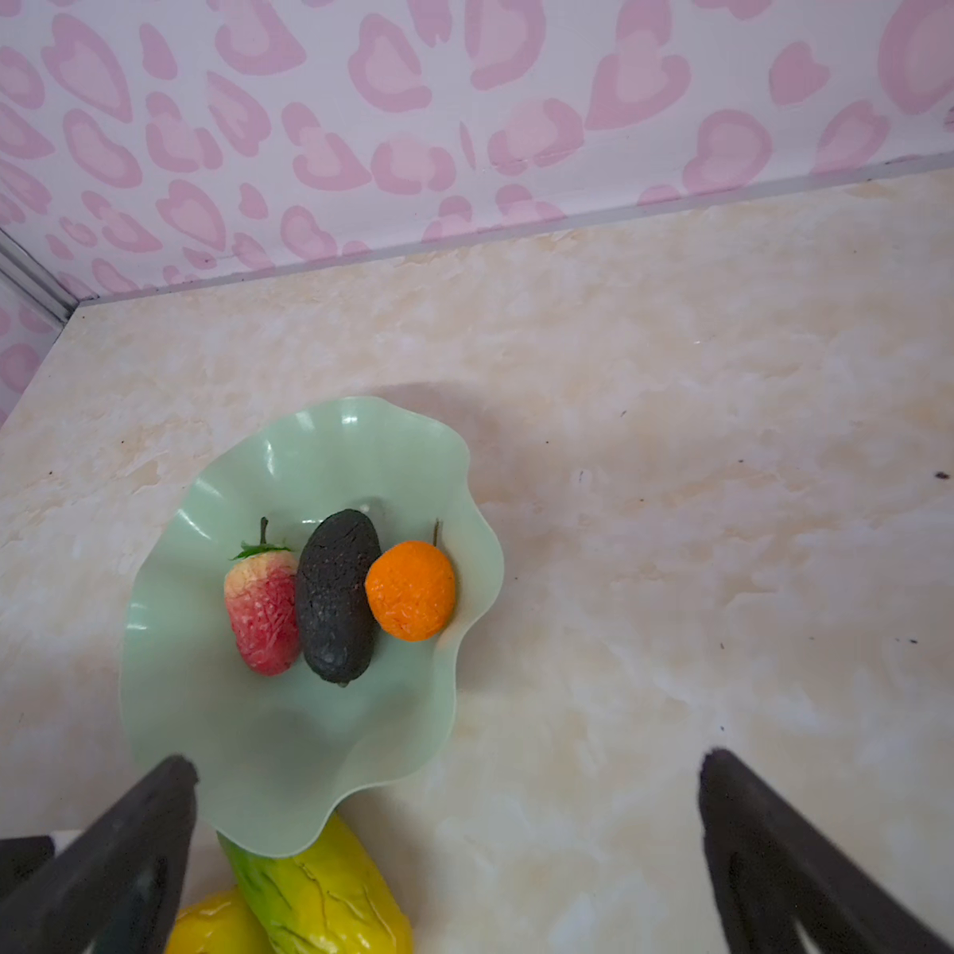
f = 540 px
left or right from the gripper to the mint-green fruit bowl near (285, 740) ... Left.
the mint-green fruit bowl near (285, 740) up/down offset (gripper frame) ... Down 167 millimetres.
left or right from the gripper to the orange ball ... Left.
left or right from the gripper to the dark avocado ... Left.
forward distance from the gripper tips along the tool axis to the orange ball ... 164 millimetres.
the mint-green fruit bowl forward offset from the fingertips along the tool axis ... 141 millimetres.
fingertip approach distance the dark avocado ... 161 millimetres.
